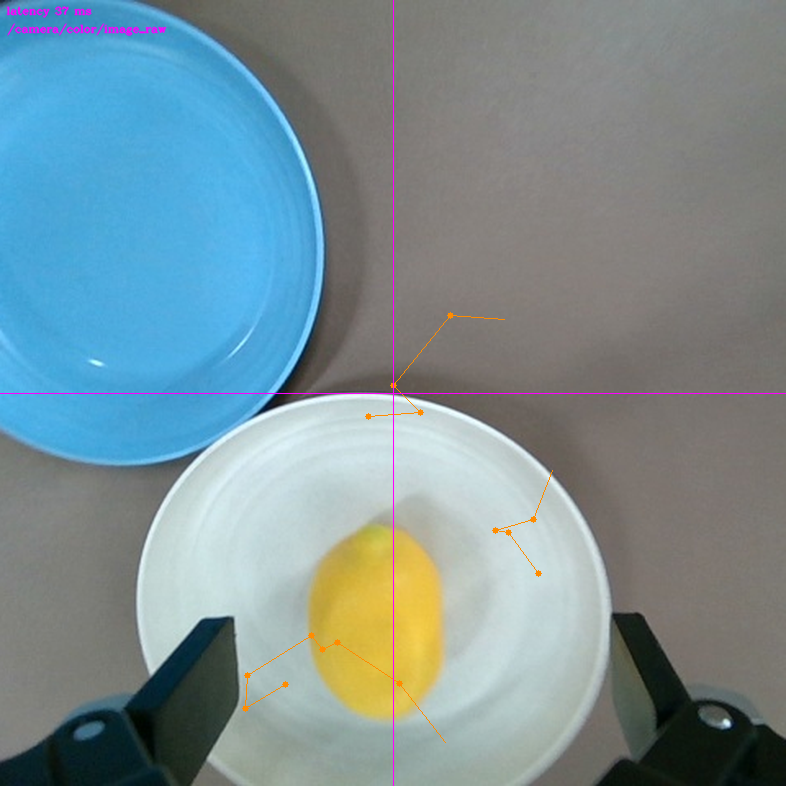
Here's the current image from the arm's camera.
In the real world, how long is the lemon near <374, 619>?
approximately 0.08 m
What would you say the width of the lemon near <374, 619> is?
approximately 0.06 m
